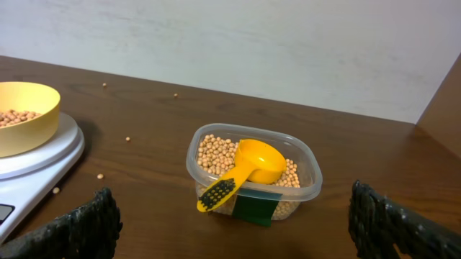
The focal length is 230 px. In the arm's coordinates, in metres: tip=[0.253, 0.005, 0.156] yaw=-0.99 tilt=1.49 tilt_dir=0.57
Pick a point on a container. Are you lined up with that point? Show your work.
Container: at (295, 150)
Where the gripper would land if lowered vertically: below the image
Error right in the image: about 0.109 m
Error up in the image: about 0.205 m
Image right, in the arm's axes = (cos(yaw), sin(yaw)) = (cos(-0.99), sin(-0.99)) = (0.549, -0.836)
Image up, in the arm's axes = (-sin(yaw), cos(yaw)) = (0.836, 0.549)
Move = error right * image right + error up * image up = 0.109 * (0.549, -0.836) + 0.205 * (0.836, 0.549) = (0.231, 0.021) m
Goal = tip + move = (0.253, 0.005) + (0.231, 0.021) = (0.484, 0.026) m
Distance to move = sqrt(0.231^2 + 0.021^2) = 0.232 m
Lined up (within 0.02 m)? 0.232 >= 0.02, so no
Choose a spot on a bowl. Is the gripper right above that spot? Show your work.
Bowl: at (24, 96)
Where the gripper would land if lowered vertically: below the image
Error right in the image: about -0.265 m
Error up in the image: about 0.224 m
Image right, in the arm's axes = (cos(yaw), sin(yaw)) = (cos(-0.99), sin(-0.99)) = (0.549, -0.836)
Image up, in the arm's axes = (-sin(yaw), cos(yaw)) = (0.836, 0.549)
Move = error right * image right + error up * image up = -0.265 * (0.549, -0.836) + 0.224 * (0.836, 0.549) = (0.042, 0.345) m
Goal = tip + move = (0.253, 0.005) + (0.042, 0.345) = (0.295, 0.350) m
Distance to move = sqrt(0.042^2 + 0.345^2) = 0.348 m
Lined up (within 0.02 m)? 0.348 >= 0.02, so no
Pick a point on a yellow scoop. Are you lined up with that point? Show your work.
Yellow scoop: at (260, 167)
Where the gripper would land if lowered vertically: below the image
Error right in the image: about 0.049 m
Error up in the image: about 0.144 m
Image right, in the arm's axes = (cos(yaw), sin(yaw)) = (cos(-0.99), sin(-0.99)) = (0.549, -0.836)
Image up, in the arm's axes = (-sin(yaw), cos(yaw)) = (0.836, 0.549)
Move = error right * image right + error up * image up = 0.049 * (0.549, -0.836) + 0.144 * (0.836, 0.549) = (0.147, 0.038) m
Goal = tip + move = (0.253, 0.005) + (0.147, 0.038) = (0.400, 0.043) m
Distance to move = sqrt(0.147^2 + 0.038^2) = 0.152 m
Lined up (within 0.02 m)? 0.152 >= 0.02, so no
